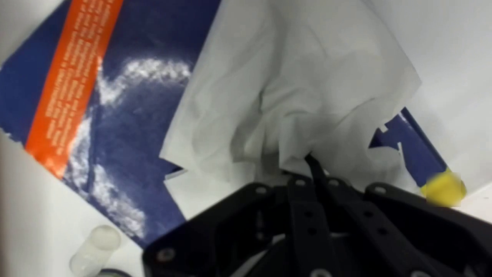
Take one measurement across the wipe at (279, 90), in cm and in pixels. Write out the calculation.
True size ≈ 12.0 cm
Edges: (187, 86), (410, 97)
Size in pixels = √((410 - 187)² + (97 - 86)²) = 223 px
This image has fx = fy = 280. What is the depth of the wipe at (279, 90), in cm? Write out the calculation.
Depth = focal length × true size / size in pixels = 280 × 12.0 / 223 = 15.1 cm
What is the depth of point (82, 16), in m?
0.138
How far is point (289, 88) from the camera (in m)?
0.149
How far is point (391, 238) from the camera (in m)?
0.085
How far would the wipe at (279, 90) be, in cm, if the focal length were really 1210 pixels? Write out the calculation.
Depth = focal length × true size / size in pixels = 1210 × 12.0 / 223 = 65.1 cm
